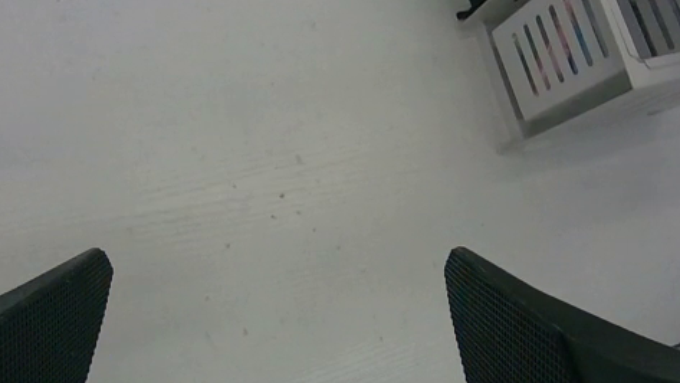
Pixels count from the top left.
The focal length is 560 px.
[request] In which lateral direction, left or right, does the white organiser seen at <582, 20> sit relative to the gripper? Reply in plain English.
[reply] The side of the gripper that the white organiser seen at <582, 20> is on is the right.
[request] Along the gripper's forward direction, how far do the fingertips have left to the white organiser seen at <582, 20>? Reply in plain English.
[reply] Along the tool axis, the white organiser seen at <582, 20> sits beyond the tool tip by 23.2 centimeters.
